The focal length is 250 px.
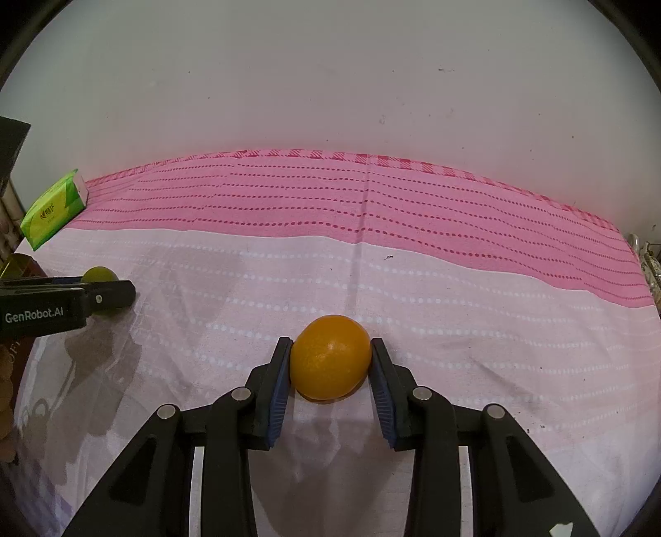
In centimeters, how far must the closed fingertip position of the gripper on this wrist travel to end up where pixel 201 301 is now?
8.6

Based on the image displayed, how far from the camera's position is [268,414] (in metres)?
0.07

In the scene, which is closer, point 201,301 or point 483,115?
point 201,301

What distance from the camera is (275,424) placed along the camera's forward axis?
0.07 meters

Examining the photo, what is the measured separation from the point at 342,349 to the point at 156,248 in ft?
0.58

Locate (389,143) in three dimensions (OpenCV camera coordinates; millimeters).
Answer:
(69, -156, 255)

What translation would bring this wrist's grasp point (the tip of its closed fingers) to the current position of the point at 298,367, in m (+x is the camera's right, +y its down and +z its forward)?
(-0.013, -0.001, -0.030)

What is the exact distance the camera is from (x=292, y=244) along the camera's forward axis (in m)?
0.18

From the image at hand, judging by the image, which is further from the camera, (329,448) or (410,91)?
(410,91)

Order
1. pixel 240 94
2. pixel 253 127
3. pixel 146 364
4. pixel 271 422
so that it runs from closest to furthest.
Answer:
pixel 271 422 → pixel 146 364 → pixel 240 94 → pixel 253 127

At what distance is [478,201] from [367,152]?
13.6 cm

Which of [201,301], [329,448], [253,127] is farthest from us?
[253,127]

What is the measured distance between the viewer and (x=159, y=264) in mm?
167

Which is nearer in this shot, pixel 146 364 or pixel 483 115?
pixel 146 364

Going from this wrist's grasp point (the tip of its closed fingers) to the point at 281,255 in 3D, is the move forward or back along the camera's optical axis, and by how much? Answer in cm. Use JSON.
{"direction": "forward", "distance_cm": 4.0}

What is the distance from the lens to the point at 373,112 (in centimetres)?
23.2

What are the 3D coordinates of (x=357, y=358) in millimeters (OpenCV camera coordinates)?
(12, 32, 100)

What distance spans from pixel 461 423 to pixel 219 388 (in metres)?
0.11

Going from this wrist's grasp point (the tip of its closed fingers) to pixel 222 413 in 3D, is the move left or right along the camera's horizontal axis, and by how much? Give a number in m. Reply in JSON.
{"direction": "left", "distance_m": 0.034}

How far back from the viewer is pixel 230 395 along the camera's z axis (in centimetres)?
7.5

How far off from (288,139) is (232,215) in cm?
13.5

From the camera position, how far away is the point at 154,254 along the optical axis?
17.4 cm

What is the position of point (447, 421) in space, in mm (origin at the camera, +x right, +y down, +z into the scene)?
(36, 42, 62)

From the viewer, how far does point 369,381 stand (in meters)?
0.12

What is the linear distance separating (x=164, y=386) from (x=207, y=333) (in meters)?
0.04

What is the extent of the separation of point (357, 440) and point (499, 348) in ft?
0.32

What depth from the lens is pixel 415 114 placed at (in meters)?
0.22
